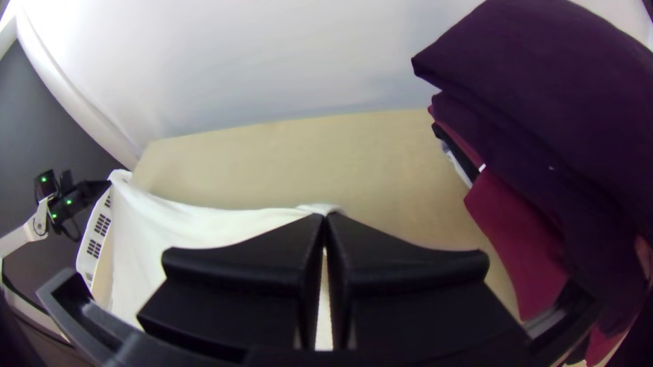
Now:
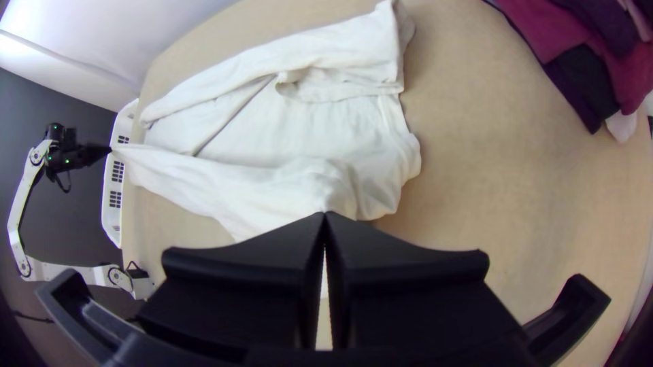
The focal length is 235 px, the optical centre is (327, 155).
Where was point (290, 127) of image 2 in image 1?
hidden
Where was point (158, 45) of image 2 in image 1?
[159, 128]
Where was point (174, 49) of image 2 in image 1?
[169, 147]
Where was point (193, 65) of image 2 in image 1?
[178, 185]
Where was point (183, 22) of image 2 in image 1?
[182, 119]
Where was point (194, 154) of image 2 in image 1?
hidden
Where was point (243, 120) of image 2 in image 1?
hidden
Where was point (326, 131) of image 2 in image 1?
hidden
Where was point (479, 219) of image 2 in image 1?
out of view
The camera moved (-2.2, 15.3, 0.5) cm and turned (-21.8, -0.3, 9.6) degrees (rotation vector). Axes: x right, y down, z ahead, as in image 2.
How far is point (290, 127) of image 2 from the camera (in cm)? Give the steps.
In image 1: hidden, so can't triangulate
Depth by eye ≈ 27.4 cm
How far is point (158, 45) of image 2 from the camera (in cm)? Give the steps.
In image 1: (159, 128)
Lens distortion: too large to triangulate
Depth by eye ≈ 60.6 cm
